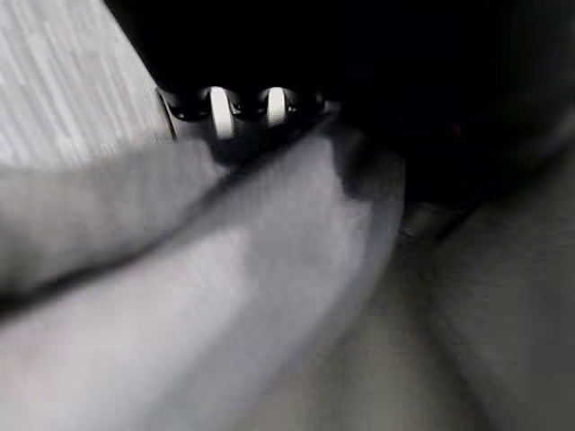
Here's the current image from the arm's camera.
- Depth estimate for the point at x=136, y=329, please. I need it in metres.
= 0.059
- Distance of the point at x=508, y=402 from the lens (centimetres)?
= 7.2
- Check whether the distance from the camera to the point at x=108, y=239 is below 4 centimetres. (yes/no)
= No.
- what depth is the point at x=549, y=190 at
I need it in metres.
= 0.071
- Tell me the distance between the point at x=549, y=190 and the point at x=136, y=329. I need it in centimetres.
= 10.3
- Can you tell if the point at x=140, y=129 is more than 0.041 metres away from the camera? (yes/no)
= Yes.
